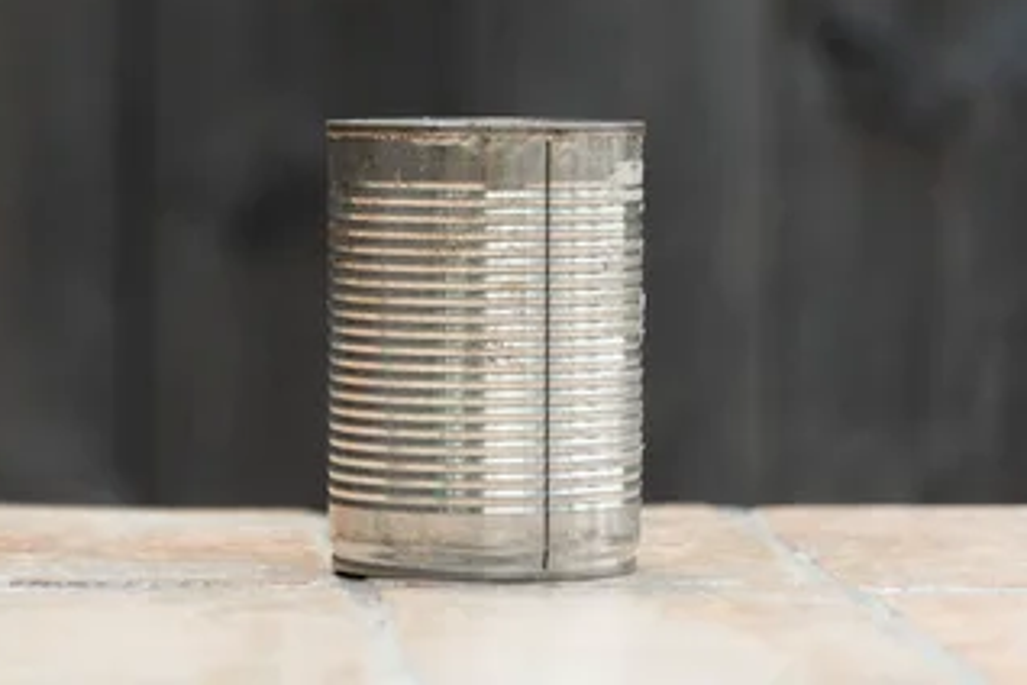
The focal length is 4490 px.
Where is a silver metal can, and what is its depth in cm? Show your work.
Position in the image: (486, 347)
Endpoints: (482, 121), (486, 576)
Size in pixels = √((486 - 482)² + (576 - 121)²) = 455 px
Actual size ≈ 11.0 cm
Depth = focal length · actual size / size in pixels = 4490 · 11.0 / 455 = 108.5 cm
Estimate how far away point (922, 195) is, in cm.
125.1
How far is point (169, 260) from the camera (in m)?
1.246
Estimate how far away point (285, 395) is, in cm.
124.9
